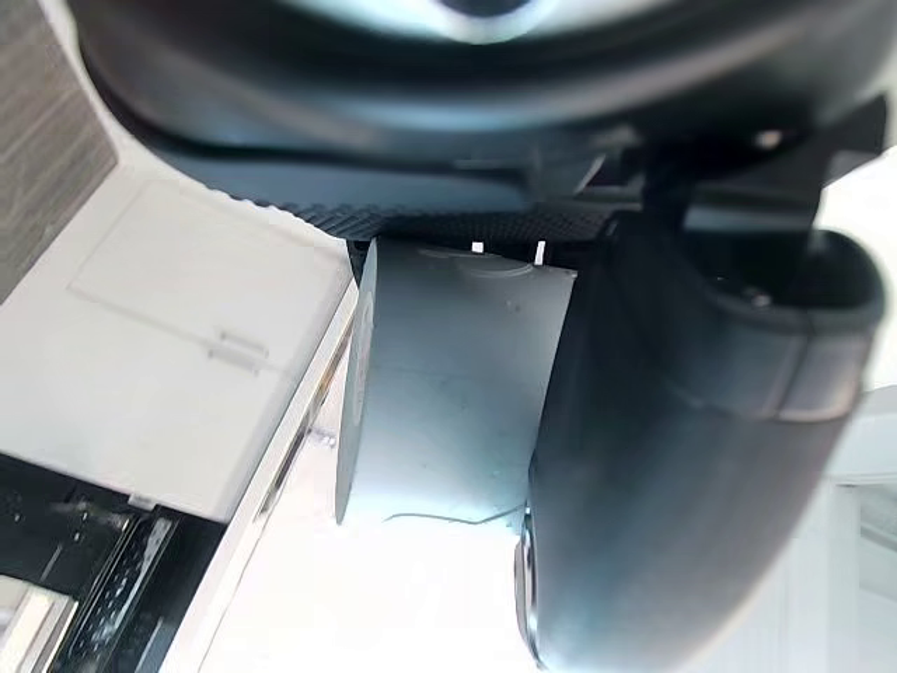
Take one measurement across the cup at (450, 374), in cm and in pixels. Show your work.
True size ≈ 5.7 cm
Edges: (427, 518), (471, 253)
Size in the image = √((471 - 427)² + (518 - 253)²) = 269 px
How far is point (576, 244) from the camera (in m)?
0.10
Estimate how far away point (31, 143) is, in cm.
96.3
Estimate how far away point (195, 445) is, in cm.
109.4
